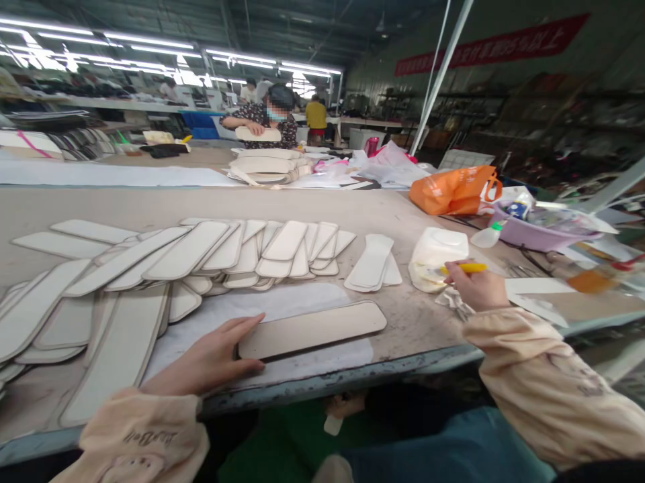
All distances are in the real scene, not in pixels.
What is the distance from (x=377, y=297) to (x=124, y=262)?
501mm

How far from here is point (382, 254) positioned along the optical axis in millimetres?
545

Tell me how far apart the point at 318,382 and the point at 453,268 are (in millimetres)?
321

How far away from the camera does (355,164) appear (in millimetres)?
1466

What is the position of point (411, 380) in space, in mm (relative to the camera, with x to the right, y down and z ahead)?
(320, 668, 701)

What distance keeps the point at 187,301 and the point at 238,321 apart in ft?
0.42

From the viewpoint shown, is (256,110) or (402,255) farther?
(256,110)

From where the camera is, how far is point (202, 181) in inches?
38.05

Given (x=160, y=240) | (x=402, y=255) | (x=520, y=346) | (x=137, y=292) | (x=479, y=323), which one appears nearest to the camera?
(x=520, y=346)

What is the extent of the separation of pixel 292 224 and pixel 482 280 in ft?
1.65

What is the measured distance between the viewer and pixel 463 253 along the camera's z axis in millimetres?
442

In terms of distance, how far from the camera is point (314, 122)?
4.67m

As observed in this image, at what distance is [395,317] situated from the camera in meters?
0.40

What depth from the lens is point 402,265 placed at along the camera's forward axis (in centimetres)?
55.4

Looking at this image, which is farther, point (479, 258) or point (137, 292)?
point (479, 258)

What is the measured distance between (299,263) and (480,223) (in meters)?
0.79

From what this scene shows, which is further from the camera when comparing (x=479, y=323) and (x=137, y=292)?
(x=137, y=292)

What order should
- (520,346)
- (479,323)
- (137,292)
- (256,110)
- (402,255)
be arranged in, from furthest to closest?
(256,110) > (402,255) > (137,292) > (479,323) > (520,346)

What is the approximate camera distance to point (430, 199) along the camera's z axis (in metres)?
0.81

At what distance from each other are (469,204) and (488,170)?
0.17 m

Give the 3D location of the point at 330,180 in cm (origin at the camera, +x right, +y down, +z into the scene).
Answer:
(4.3, -42.3, 111.2)

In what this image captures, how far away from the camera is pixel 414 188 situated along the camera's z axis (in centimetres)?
94.9

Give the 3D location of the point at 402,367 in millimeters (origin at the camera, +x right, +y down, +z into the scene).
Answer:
(131, 274, 322)
